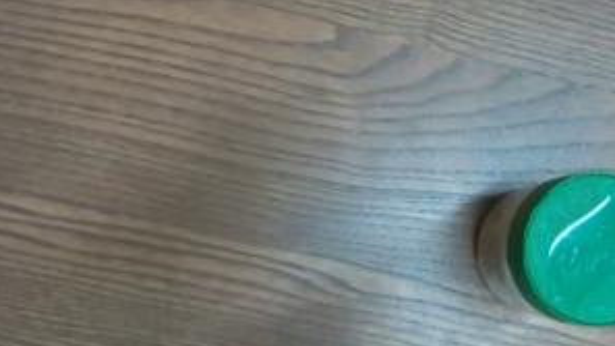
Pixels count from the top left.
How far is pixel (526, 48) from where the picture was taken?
363mm

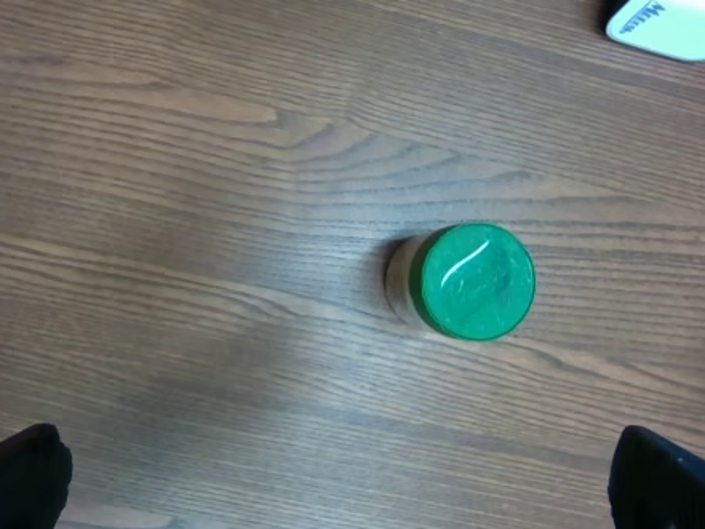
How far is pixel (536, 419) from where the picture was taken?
379mm

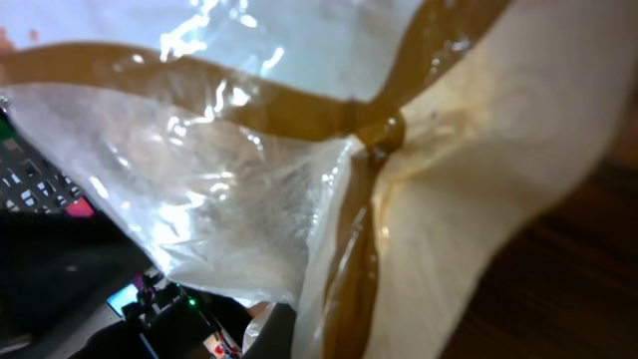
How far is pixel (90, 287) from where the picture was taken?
141mm

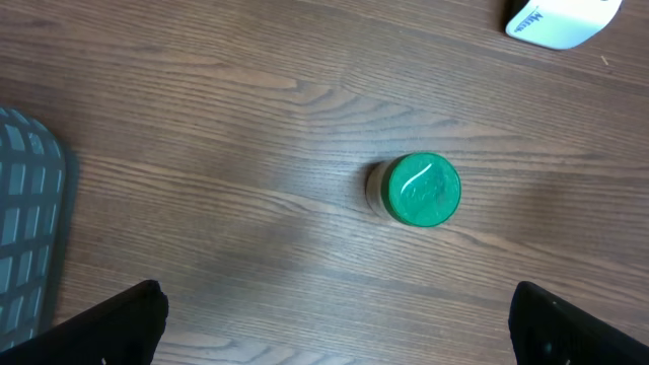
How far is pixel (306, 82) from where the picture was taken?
358mm

